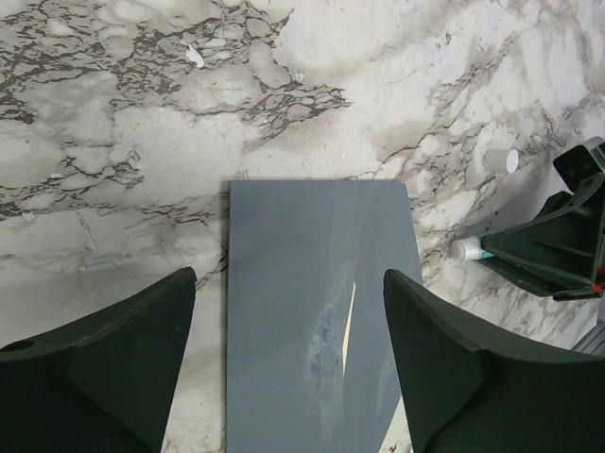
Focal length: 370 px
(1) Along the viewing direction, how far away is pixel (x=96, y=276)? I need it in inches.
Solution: 6.0 in.
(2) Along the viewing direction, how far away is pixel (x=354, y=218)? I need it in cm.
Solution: 23.5 cm.
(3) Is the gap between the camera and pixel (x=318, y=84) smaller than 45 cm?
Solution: Yep.
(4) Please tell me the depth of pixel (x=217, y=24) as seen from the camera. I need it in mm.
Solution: 162 mm.
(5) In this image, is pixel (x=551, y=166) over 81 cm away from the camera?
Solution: Nope.
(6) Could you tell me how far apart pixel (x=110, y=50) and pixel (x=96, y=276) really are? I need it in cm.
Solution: 9.0 cm.
